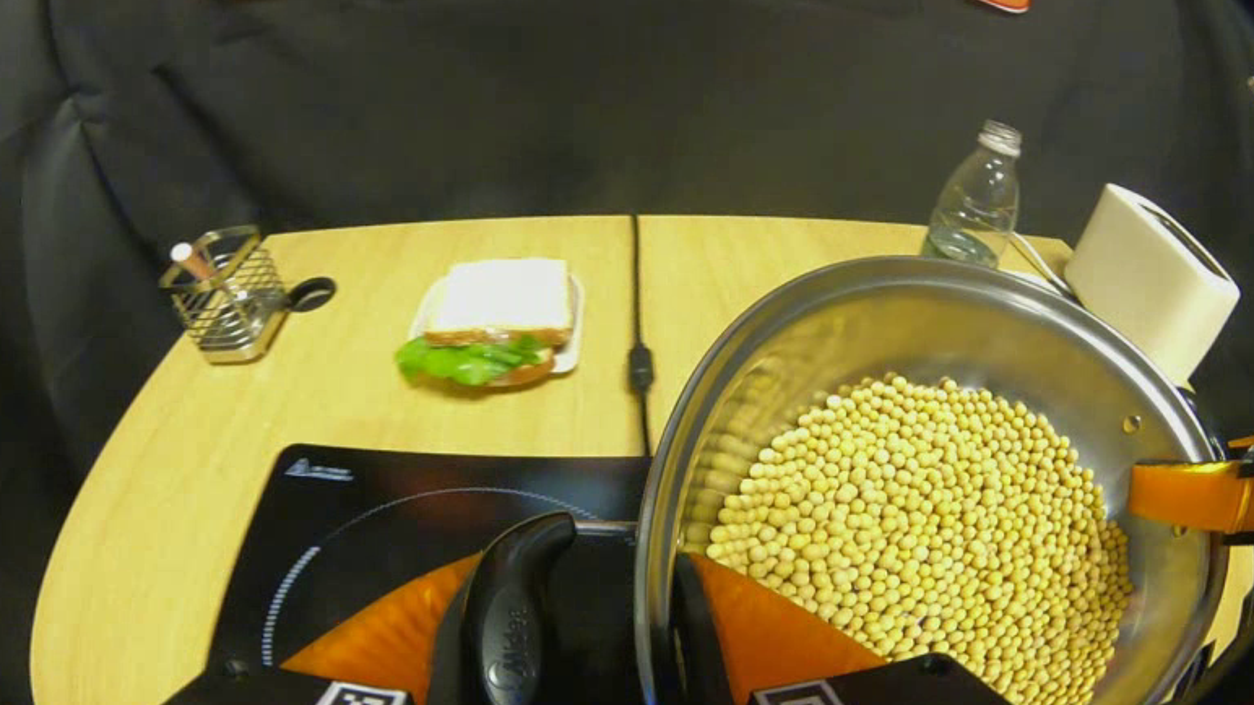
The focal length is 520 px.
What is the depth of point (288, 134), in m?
0.528
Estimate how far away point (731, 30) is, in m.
0.413
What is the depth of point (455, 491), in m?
0.257
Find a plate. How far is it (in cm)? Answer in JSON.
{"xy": [569, 351], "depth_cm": 39.4}
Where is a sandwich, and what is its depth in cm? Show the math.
Position in the image: (497, 314)
Endpoints: (418, 323), (574, 323)
Size in pixels = 574 − 418 = 156 px
True size ≈ 11.5 cm
Depth = focal length × true size ÷ size in pixels = 520 × 11.5 ÷ 156 = 38.3 cm
